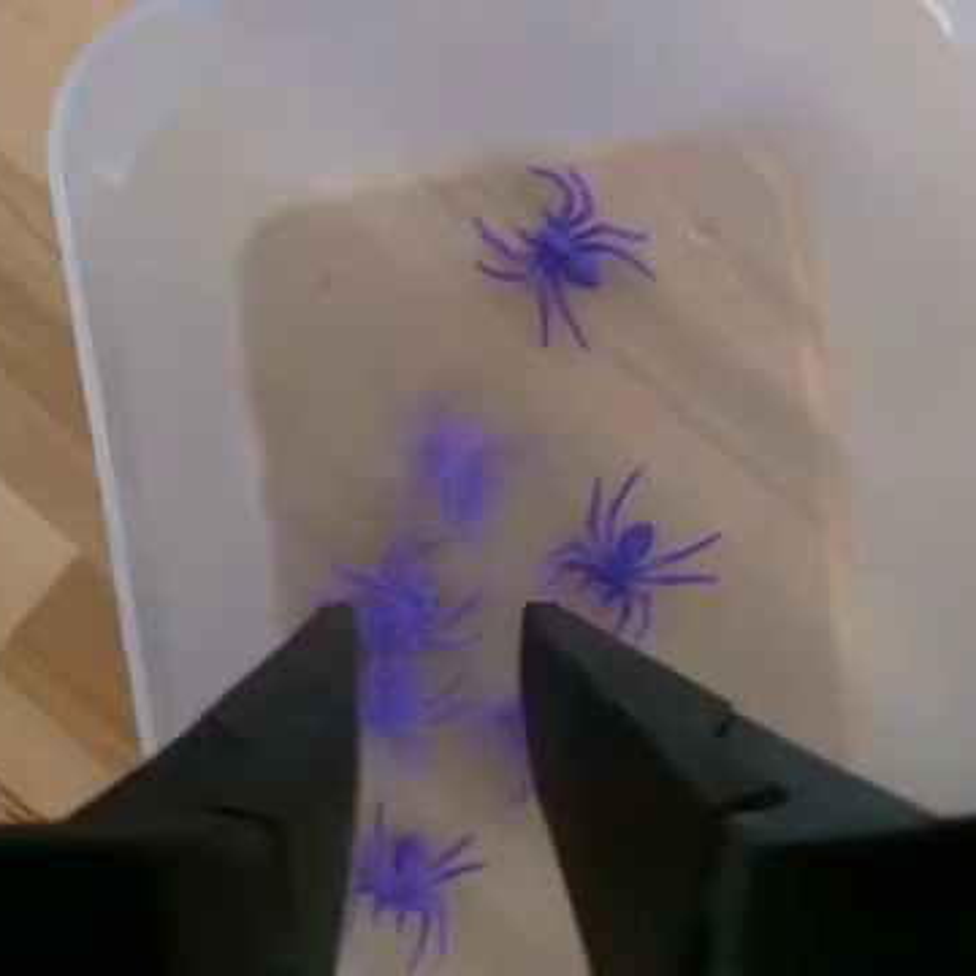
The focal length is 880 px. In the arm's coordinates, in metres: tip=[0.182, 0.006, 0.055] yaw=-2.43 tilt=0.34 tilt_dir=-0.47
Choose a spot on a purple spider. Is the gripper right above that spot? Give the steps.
Purple spider: pixel (410, 622)
Spot straight below the gripper: (469, 566)
Error right in the picture ~ -0.011 m
Error up in the picture ~ -0.011 m
Picture right, in the arm's axes = (cos(yaw), sin(yaw)) = (cos(-2.43), sin(-2.43)) = (-0.757, -0.653)
Picture up, in the arm's axes = (-sin(yaw), cos(yaw)) = (0.653, -0.757)
Move = error right * picture right + error up * picture up = -0.011 * (-0.757, -0.653) + (-0.011) * (0.653, -0.757) = (0.001, 0.016) m
New position = tip + move = (0.182, 0.006) + (0.001, 0.016) = (0.183, 0.022) m
Length of the move = sqrt(0.001**2 + 0.016**2) = 0.016 m
Lined up (within 0.02 m)? 0.016 < 0.02, so yes
